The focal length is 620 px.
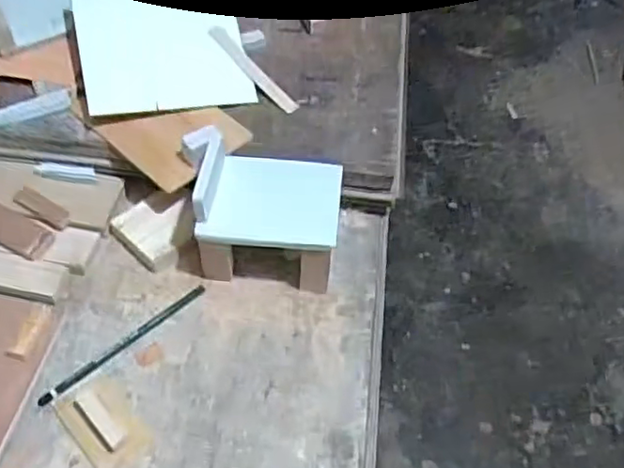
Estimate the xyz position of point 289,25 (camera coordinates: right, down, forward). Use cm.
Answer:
(-2.5, -23.5, 70.0)

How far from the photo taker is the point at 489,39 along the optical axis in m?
2.137

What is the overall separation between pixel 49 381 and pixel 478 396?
1053mm

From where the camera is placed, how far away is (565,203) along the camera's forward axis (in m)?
1.664

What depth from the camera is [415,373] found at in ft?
4.473

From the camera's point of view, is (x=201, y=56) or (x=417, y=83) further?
(x=417, y=83)

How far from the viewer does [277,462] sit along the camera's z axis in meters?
0.468

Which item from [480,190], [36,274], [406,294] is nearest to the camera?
[36,274]

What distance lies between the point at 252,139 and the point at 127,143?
11.8 centimetres

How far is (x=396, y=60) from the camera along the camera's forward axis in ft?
2.212

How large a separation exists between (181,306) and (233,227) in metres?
0.088

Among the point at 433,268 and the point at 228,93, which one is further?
the point at 433,268

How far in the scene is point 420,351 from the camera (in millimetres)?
1398

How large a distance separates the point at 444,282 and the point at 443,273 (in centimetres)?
2.8

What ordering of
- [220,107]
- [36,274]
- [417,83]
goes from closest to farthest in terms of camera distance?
1. [36,274]
2. [220,107]
3. [417,83]

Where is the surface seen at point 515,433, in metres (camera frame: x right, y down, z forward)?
(0.416, 0.410, 1.304)

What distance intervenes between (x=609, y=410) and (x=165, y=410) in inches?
45.70

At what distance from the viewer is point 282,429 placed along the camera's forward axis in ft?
1.585

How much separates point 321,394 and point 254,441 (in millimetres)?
65

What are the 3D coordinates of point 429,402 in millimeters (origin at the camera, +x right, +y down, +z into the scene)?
(247, 357, 1335)

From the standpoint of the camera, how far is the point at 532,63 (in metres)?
2.093

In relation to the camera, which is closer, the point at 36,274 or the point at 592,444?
the point at 36,274

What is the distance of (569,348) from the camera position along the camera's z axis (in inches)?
56.02
